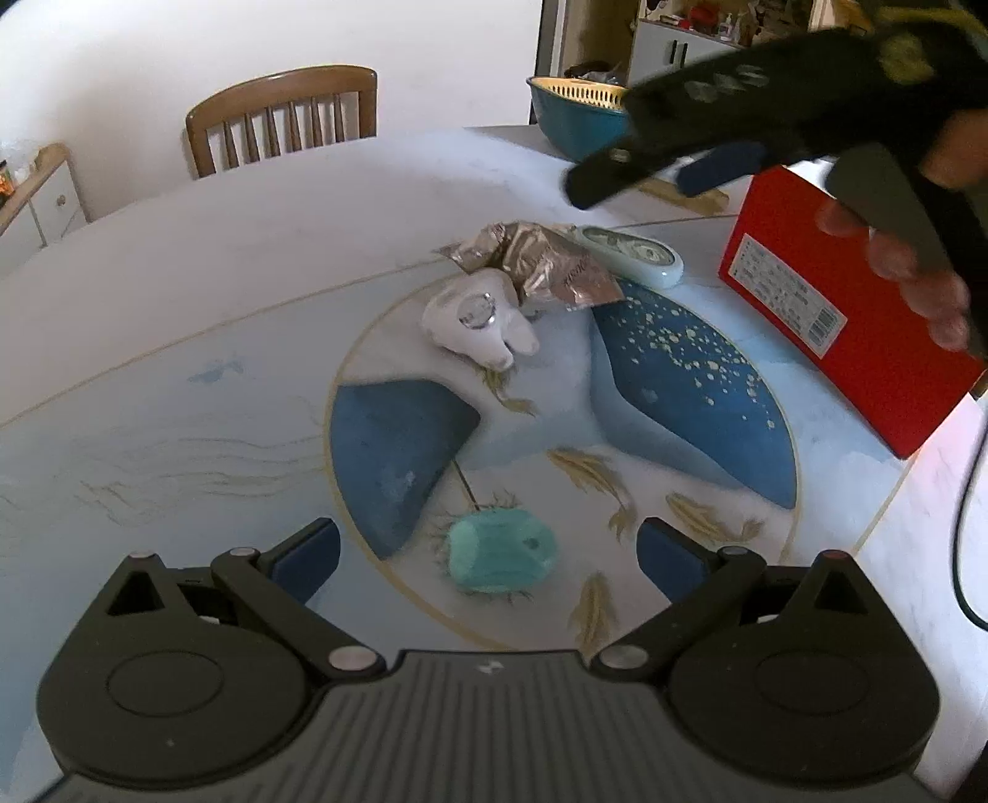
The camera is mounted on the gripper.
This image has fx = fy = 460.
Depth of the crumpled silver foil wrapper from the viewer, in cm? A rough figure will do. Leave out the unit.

23

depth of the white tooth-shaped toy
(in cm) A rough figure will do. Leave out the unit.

22

